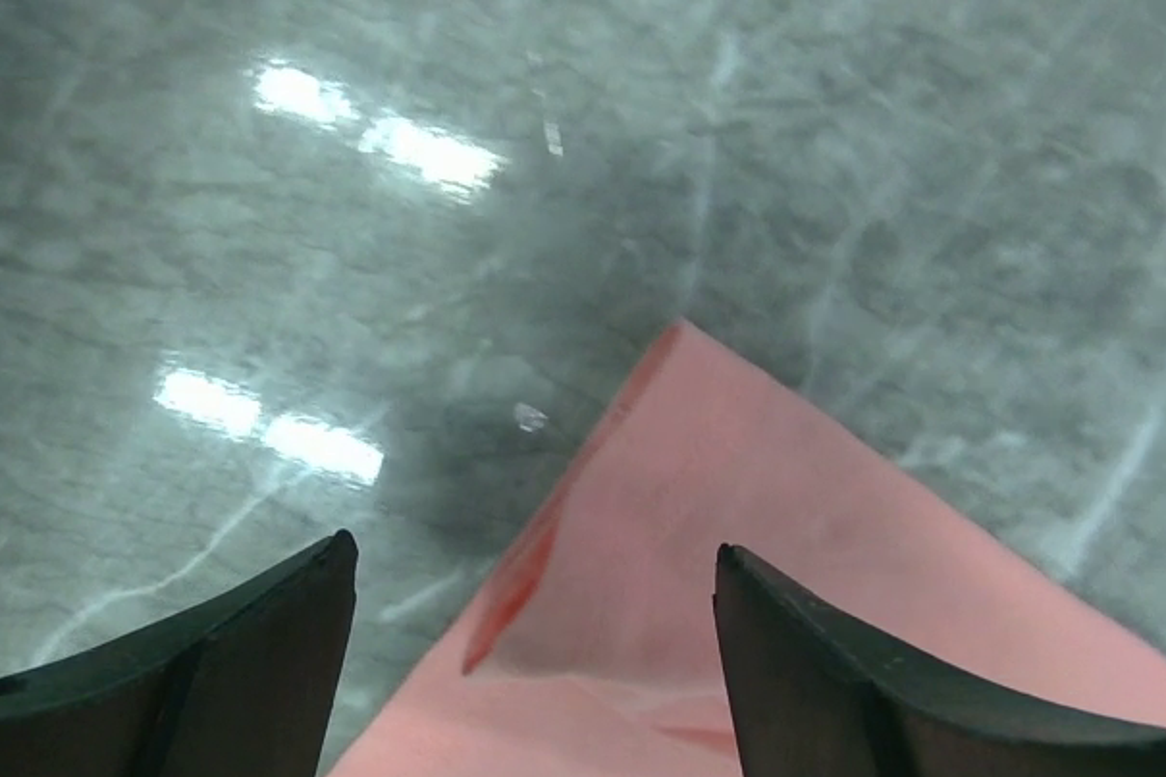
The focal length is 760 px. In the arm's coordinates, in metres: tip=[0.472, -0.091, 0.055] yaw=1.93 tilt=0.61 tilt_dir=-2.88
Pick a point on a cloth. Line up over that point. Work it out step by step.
Cloth: pixel (548, 776)
Going straight down, the gripper lands at: (530, 496)
Gap right in the image: about 0.005 m
Gap up in the image: about -0.084 m
Image right, in the arm's axes = (cos(yaw), sin(yaw)) = (cos(1.93), sin(1.93)) = (-0.352, 0.936)
Image up, in the arm's axes = (-sin(yaw), cos(yaw)) = (-0.936, -0.352)
Move = gap right * image right + gap up * image up = 0.005 * (-0.352, 0.936) + (-0.084) * (-0.936, -0.352) = (0.077, 0.034) m
Target = tip + move = (0.472, -0.091) + (0.077, 0.034) = (0.549, -0.057) m
Length of the move = sqrt(0.077^2 + 0.034^2) = 0.084 m
Lined up before moving (within 0.02 m)? 0.084 >= 0.02, so no
